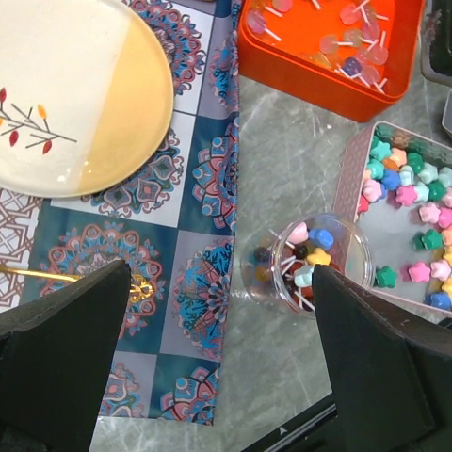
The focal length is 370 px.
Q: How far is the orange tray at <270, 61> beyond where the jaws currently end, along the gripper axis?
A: Something like 27.1 cm.
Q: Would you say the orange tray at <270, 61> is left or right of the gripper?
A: Should be right.
